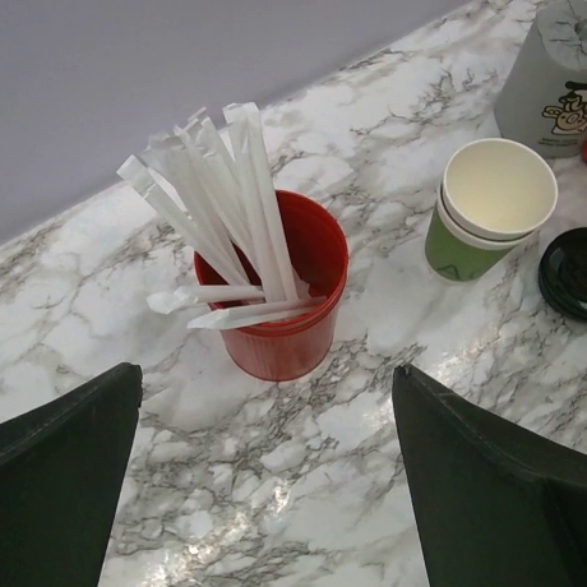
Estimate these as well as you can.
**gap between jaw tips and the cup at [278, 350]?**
8.8 inches

